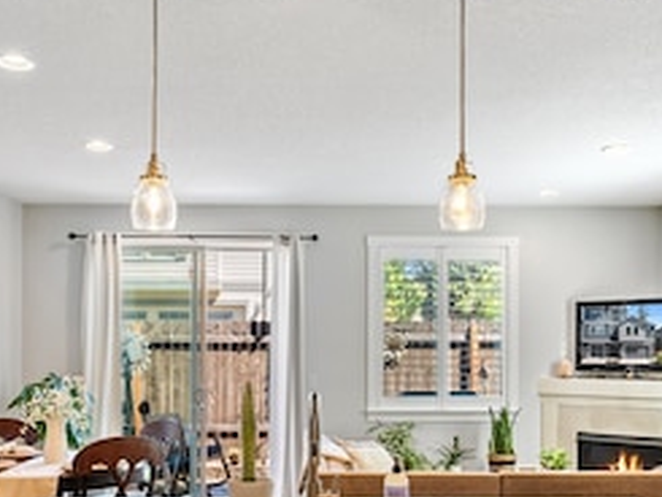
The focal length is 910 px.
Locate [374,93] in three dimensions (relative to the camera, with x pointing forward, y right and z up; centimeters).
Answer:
(447, 21, 73)

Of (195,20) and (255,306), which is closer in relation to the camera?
(195,20)

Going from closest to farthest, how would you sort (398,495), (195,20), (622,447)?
(398,495) → (195,20) → (622,447)

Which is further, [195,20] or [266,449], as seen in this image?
[266,449]

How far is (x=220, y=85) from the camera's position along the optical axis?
4342 millimetres

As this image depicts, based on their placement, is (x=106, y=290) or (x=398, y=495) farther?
(x=106, y=290)

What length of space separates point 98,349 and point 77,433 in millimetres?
782

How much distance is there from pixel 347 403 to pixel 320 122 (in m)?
3.00

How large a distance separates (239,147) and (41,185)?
1.86 metres

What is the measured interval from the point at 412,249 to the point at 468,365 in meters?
1.06

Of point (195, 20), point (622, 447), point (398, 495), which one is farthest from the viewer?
point (622, 447)

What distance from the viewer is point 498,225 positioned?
24.8 ft

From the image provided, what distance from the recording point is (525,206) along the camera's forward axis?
7553mm

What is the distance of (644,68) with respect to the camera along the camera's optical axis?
412cm

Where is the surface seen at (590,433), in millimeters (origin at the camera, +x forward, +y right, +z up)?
(6684, 1943, -1395)

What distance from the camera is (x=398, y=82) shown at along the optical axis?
4.31 meters

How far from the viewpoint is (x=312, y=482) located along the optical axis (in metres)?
2.50

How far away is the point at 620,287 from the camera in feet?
24.9

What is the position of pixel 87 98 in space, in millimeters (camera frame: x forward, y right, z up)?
(4542, -1187, 714)

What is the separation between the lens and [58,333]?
7.28 meters

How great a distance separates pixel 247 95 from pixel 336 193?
2.51 metres

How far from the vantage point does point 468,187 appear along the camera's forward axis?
2.83 metres

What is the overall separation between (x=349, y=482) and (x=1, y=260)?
421 centimetres
